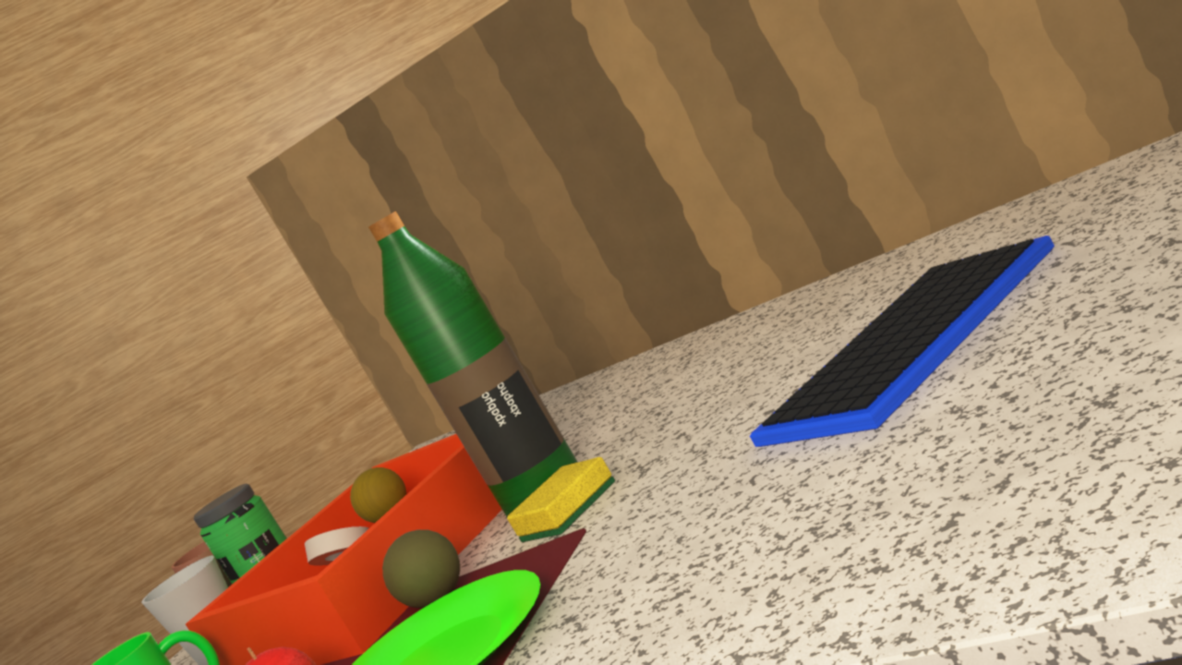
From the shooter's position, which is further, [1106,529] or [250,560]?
[250,560]

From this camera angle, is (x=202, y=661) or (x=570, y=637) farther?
(x=202, y=661)

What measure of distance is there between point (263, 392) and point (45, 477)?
23.42 inches

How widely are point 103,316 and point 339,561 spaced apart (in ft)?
8.028

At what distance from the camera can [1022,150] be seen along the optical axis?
4.118 ft

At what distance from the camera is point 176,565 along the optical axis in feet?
4.528

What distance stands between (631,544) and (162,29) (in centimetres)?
280.3

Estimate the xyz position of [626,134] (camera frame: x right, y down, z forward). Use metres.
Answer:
(0.043, -0.238, 1.445)

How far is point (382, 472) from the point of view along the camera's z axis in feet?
3.986

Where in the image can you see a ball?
[376, 493]

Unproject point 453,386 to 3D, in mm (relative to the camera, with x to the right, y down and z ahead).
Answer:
(-128, 50, 1125)

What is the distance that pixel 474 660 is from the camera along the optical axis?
2.833 feet

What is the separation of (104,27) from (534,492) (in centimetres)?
264.1

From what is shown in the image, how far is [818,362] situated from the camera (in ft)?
3.645

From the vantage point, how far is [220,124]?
3.313 metres

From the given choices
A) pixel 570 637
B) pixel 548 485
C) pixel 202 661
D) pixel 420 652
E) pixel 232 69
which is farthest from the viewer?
pixel 232 69

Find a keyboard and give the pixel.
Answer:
(901, 346)

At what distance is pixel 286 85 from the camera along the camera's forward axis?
3.369 meters

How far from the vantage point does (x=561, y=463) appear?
1.154 metres
